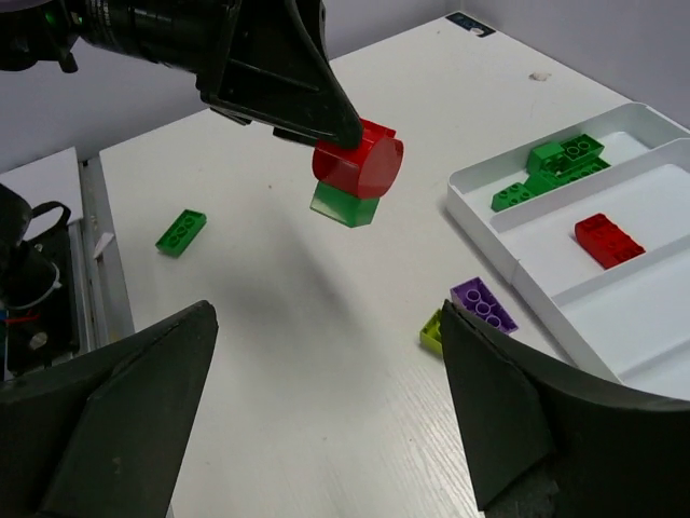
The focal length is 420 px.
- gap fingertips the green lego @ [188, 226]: 43 cm
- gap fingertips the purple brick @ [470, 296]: 29 cm
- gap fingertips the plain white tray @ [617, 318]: 35 cm
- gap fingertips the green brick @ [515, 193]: 39 cm
